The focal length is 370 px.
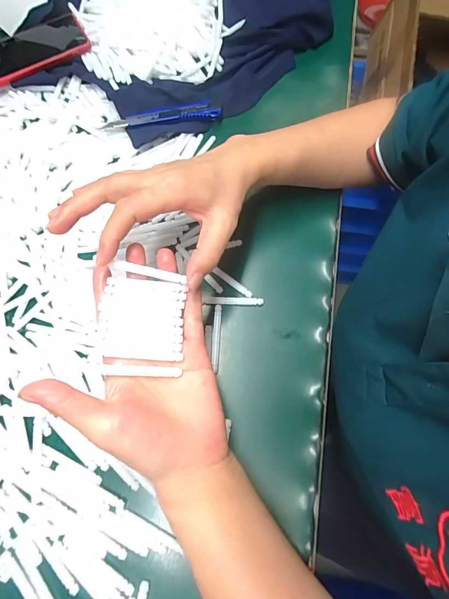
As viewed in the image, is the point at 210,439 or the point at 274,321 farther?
the point at 274,321

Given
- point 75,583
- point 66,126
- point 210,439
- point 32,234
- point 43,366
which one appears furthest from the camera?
point 66,126

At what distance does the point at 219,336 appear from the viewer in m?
0.332

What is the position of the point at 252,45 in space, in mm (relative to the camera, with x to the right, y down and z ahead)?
(35, -332, 436)

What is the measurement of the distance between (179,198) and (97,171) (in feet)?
0.619

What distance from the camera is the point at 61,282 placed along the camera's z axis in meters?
0.346

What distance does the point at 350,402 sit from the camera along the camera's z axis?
0.936 feet

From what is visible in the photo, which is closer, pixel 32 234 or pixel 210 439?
pixel 210 439

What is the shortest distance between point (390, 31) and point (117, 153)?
0.547 m

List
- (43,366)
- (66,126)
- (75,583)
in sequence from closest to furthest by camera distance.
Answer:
(75,583) < (43,366) < (66,126)

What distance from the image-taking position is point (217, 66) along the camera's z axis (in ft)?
1.436

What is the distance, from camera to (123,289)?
0.264m

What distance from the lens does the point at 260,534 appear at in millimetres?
246

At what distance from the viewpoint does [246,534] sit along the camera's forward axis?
9.47 inches

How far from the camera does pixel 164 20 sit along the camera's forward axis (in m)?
0.435

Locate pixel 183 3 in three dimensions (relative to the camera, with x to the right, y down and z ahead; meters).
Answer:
(-0.056, -0.400, 0.440)

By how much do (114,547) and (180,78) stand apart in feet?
1.549

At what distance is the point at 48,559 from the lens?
280mm

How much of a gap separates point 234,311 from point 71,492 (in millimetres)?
189

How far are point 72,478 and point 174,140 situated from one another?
0.340m

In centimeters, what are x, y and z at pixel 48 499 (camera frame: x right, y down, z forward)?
(-13.3, 14.6, 29.0)

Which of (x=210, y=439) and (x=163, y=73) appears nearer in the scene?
(x=210, y=439)

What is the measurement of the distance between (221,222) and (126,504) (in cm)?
22.1
